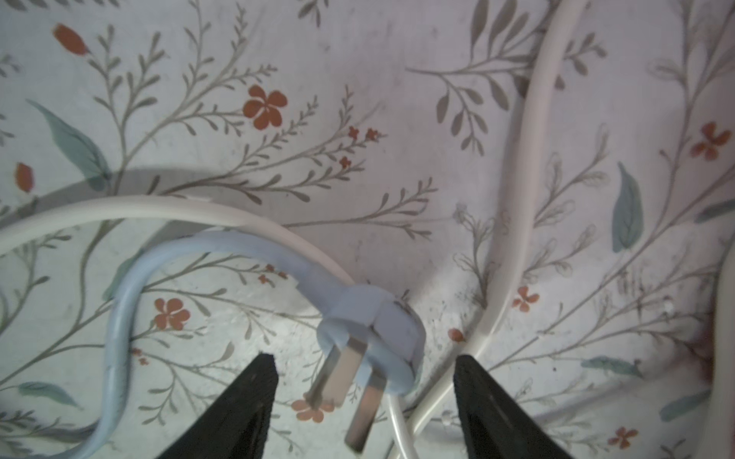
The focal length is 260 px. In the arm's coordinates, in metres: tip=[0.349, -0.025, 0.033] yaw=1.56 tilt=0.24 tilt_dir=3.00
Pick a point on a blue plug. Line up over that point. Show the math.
Blue plug: at (374, 337)
Spot straight below the gripper: (366, 371)
Offset right in the picture ≈ 0.002 m
Offset up in the picture ≈ 0.023 m
Picture right, in the arm's axes = (cos(yaw), sin(yaw)) = (cos(1.56), sin(1.56)) = (0.011, 1.000)
Picture up, in the arm's axes = (-sin(yaw), cos(yaw)) = (-1.000, 0.011)
Move = offset right * picture right + offset up * picture up = 0.002 * (0.011, 1.000) + 0.023 * (-1.000, 0.011) = (-0.023, 0.002) m
Goal = tip + move = (0.349, -0.025) + (-0.023, 0.002) = (0.326, -0.023) m
Length of the move = sqrt((-0.023)^2 + 0.002^2) = 0.023 m
Lined up before the move (within 0.02 m)? 0.023 >= 0.02, so no
